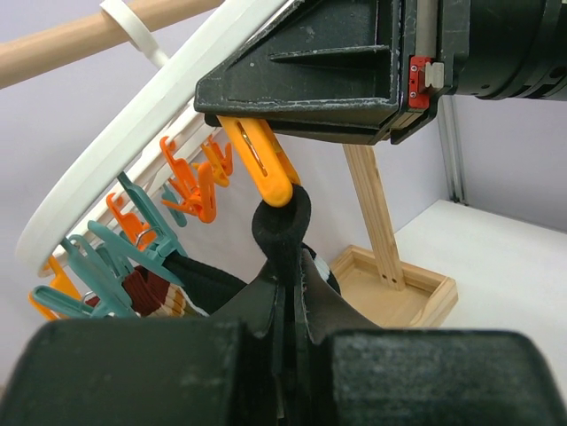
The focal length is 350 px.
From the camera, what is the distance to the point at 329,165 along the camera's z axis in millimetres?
676

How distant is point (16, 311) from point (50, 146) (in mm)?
237

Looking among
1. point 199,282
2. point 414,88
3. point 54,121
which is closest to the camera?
point 414,88

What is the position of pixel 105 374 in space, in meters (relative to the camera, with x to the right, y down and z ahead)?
(-0.016, 0.015, 0.031)

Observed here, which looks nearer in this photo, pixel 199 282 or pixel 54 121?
pixel 199 282

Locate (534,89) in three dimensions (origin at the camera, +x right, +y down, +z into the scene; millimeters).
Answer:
(115, -58, 160)

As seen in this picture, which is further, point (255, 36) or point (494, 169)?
point (494, 169)

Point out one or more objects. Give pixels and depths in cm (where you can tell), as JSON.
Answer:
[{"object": "orange peg", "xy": [260, 160], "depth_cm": 14.6}, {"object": "dark striped sock", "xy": [154, 292]}]

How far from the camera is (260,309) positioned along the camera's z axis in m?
0.084

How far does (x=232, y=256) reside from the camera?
0.641m

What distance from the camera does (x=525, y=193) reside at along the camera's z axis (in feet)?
2.435

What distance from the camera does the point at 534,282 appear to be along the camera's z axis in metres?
0.584

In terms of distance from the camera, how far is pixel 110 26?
0.305 meters

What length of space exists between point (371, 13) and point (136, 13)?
270 millimetres

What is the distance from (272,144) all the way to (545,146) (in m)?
0.727

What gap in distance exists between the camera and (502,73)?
0.494 feet

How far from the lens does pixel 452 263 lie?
688 mm

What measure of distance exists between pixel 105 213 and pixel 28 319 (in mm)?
360
